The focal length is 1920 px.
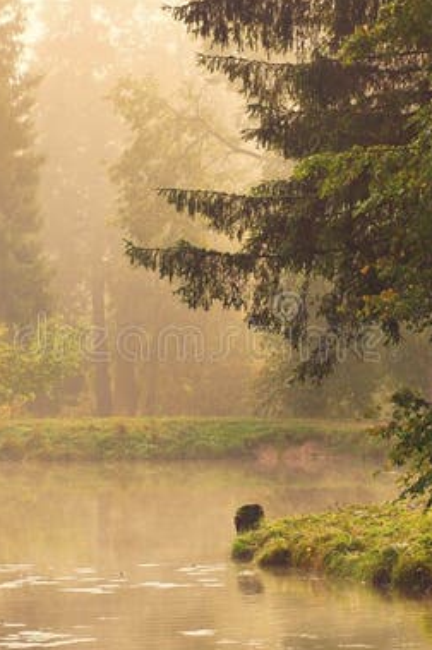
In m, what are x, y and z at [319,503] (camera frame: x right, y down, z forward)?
(2.46, 4.22, 45.60)

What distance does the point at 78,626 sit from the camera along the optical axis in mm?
24834

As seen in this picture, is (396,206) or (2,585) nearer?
(396,206)

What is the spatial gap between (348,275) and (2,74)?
45.9m

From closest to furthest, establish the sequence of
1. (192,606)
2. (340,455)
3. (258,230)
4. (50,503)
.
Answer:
(192,606)
(258,230)
(50,503)
(340,455)

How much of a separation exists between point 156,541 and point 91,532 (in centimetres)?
260

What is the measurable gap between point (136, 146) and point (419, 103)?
4149 cm

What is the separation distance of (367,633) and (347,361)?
38.7 metres

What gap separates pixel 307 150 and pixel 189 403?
46.3 metres

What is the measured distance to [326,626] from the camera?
24.1 metres

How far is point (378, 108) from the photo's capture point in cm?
2914

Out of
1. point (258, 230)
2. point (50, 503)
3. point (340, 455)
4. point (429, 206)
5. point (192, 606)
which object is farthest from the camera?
point (340, 455)

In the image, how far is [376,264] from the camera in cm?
2620

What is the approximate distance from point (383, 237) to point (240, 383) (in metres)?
47.9

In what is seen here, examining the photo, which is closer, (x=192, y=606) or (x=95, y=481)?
(x=192, y=606)

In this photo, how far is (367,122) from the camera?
29.0 metres

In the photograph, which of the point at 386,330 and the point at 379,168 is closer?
the point at 379,168

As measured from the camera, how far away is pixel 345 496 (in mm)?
47857

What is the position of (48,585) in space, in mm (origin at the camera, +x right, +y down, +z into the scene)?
(-2630, 4100, 30268)

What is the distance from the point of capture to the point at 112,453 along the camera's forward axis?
2568 inches

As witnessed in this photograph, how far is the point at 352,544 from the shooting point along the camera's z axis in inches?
1223

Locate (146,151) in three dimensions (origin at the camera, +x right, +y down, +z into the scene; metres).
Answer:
(-2.51, -6.26, 69.62)

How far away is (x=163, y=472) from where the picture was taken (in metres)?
59.6
